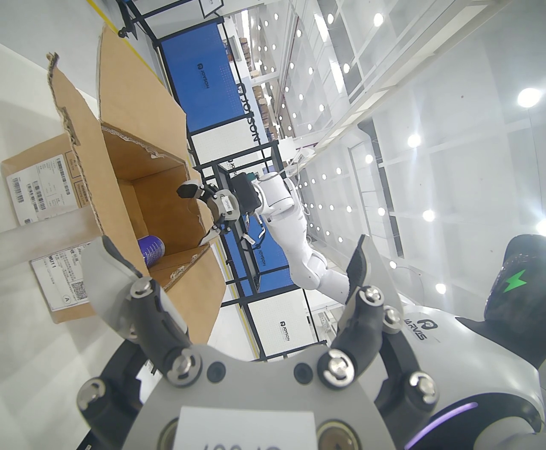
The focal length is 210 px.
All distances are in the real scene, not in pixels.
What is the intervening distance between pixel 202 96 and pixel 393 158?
11.279ft

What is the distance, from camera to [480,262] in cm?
257.6

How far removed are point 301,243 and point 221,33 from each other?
3964mm

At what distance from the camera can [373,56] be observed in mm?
3250

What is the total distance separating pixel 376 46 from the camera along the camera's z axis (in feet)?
10.225

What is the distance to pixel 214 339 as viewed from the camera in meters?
2.346

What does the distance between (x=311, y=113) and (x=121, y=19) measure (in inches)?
190.01

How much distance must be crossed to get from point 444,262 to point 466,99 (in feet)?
7.769

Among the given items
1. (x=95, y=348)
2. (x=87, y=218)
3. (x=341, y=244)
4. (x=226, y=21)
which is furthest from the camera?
(x=341, y=244)

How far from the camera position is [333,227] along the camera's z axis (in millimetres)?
6491

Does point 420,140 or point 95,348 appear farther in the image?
point 420,140

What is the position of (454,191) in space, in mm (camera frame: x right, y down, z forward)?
(2670, -509, 2677)

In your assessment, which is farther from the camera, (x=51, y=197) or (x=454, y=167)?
(x=454, y=167)

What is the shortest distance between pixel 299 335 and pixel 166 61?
5.052 m

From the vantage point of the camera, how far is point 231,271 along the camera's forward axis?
11.869ft

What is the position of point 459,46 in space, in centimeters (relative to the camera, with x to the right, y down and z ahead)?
(221.2, -203.1, 197.2)

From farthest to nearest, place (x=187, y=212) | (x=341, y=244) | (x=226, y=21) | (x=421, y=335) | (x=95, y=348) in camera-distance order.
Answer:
(x=341, y=244) → (x=226, y=21) → (x=187, y=212) → (x=421, y=335) → (x=95, y=348)

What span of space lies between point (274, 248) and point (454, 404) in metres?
3.211

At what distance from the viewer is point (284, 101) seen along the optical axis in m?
5.801

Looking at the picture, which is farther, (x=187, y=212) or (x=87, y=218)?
(x=187, y=212)

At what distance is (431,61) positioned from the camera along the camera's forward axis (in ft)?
7.631

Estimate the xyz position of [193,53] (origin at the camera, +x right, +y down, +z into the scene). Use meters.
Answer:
(-1.033, -2.696, 3.000)

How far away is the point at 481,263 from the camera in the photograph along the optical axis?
2.570 meters
